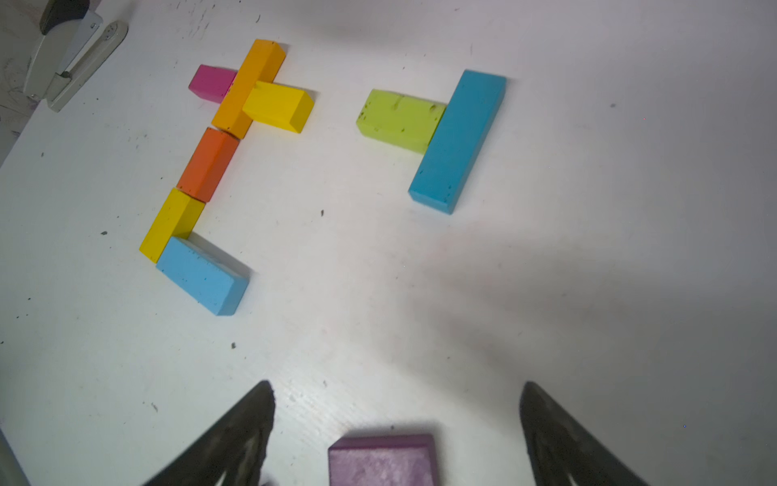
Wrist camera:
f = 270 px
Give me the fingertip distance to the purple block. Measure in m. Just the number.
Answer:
0.076
